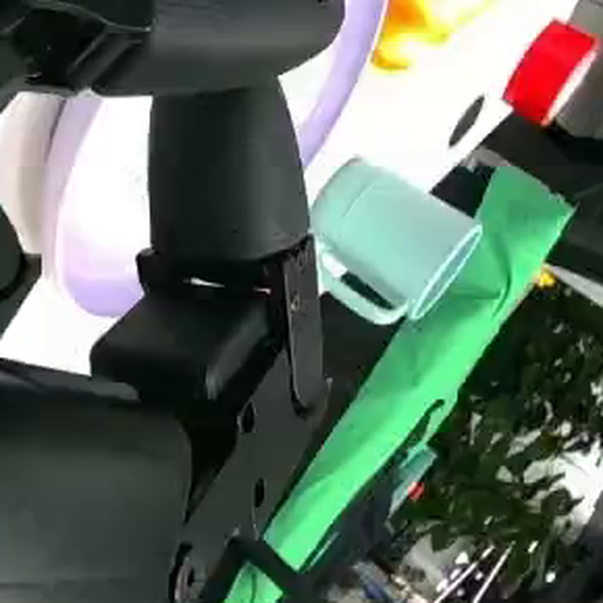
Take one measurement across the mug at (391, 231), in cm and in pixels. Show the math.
Actual size ≈ 8.9 cm
Opposite edges: (350, 305), (415, 189)
Size in pixels = √((415 − 350)² + (305 − 189)²) = 133 px
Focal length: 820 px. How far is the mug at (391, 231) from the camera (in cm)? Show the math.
Depth = focal length × actual size / size in pixels = 820 × 8.9 / 133 = 54.9 cm
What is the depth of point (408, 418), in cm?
103.5
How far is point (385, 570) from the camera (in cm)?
390.4
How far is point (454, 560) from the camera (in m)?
3.930
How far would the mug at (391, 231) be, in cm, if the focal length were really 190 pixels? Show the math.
Depth = focal length × actual size / size in pixels = 190 × 8.9 / 133 = 12.7 cm
